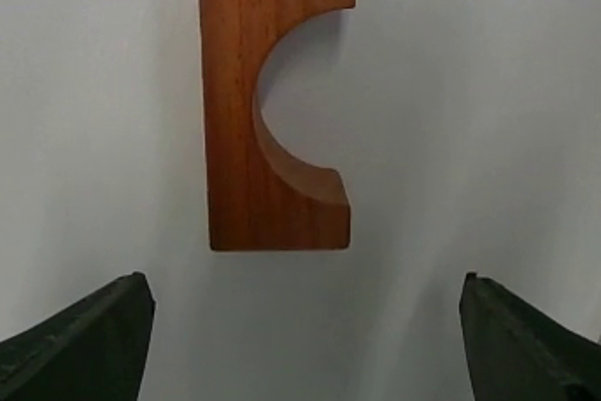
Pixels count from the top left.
**How far does the reddish-brown arch block near (270, 200) sit to either side of the jaws? Tell me briefly.**
0.006 m left, more or less.

**distance from camera to the reddish-brown arch block near (270, 200)? Tell me briefly.**
Depth: 0.141 m.

